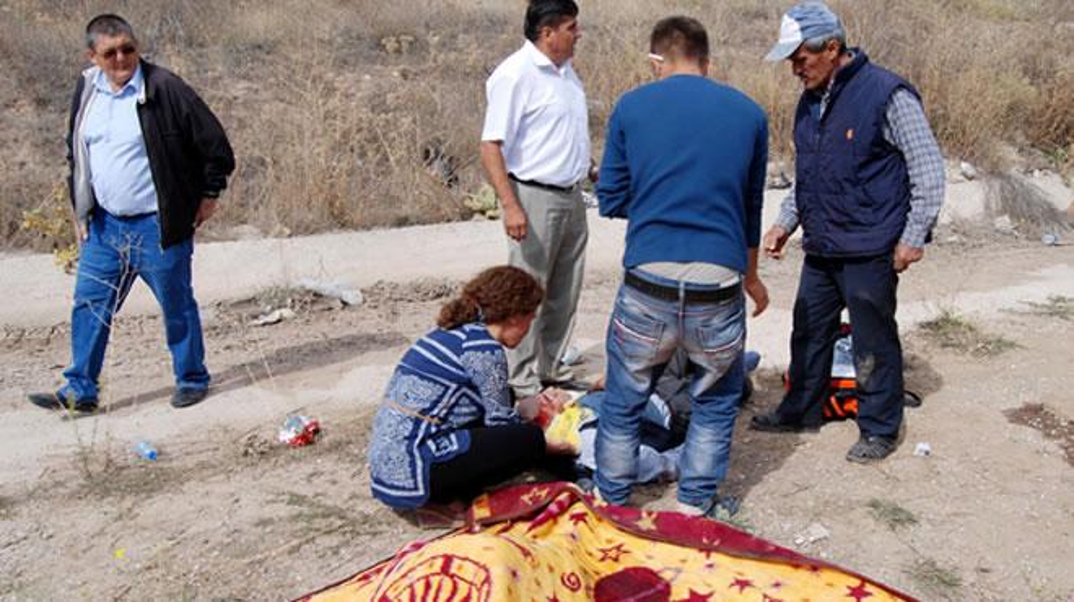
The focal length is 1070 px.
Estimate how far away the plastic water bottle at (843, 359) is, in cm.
529.3
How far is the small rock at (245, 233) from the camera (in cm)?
846.9
